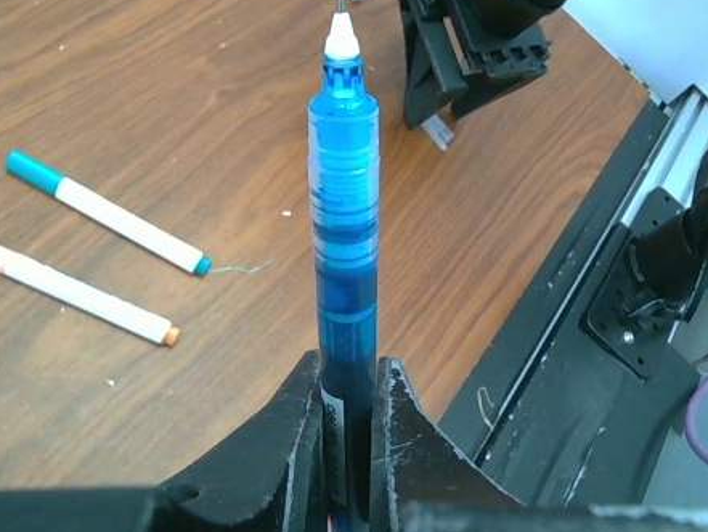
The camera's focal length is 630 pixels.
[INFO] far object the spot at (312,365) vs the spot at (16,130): The spot at (16,130).
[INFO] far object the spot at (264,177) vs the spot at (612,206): The spot at (612,206).
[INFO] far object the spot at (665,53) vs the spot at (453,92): The spot at (665,53).
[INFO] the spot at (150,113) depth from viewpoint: 40.6 cm.
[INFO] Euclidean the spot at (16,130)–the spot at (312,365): 32.0 cm.
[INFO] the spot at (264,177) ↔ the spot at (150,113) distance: 8.2 cm.
